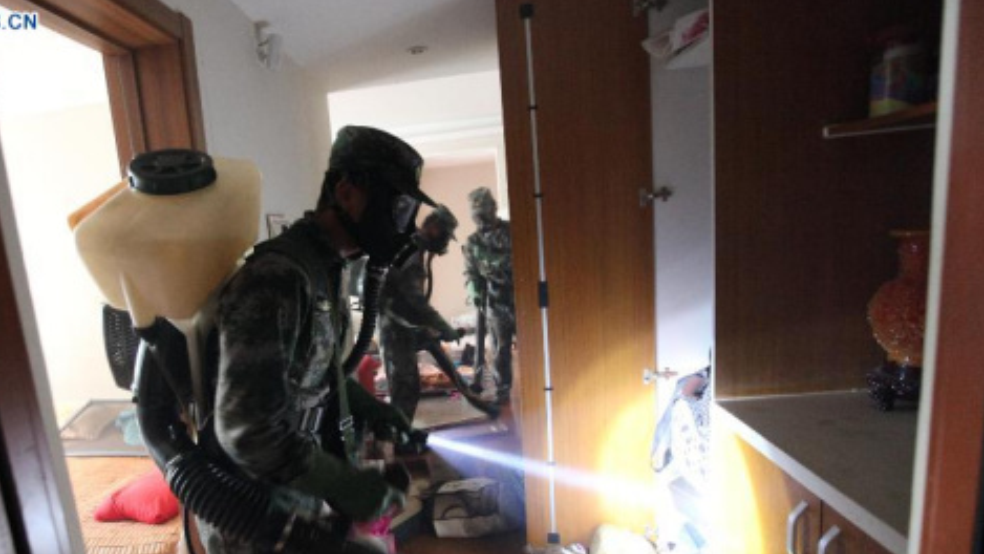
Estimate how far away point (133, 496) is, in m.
2.158
